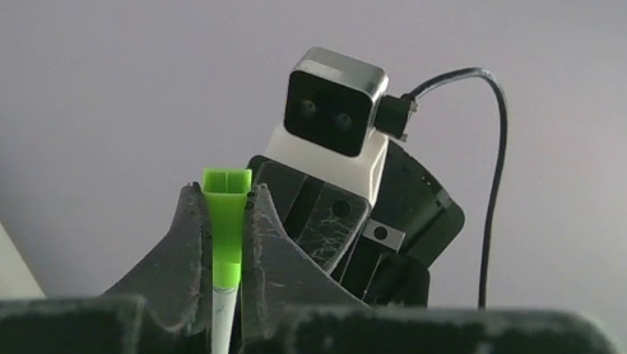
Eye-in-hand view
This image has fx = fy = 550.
Input: What's the z-distance of the point at (579, 106) from the camera?
Output: 74.0 cm
Input: What's the z-distance of the point at (100, 292) from the camera?
Output: 70.7 cm
Input: What's the z-distance of the point at (402, 57) from the camera?
Output: 73.5 cm
Input: What's the z-distance of the point at (572, 98) from the camera?
Output: 74.0 cm
Input: What's the z-distance of the point at (54, 85) from the camera?
Output: 71.3 cm
Input: What's the z-distance of the point at (158, 181) from the camera?
Output: 72.0 cm
Input: What's the range from the camera to the point at (252, 61)?
Output: 73.2 cm
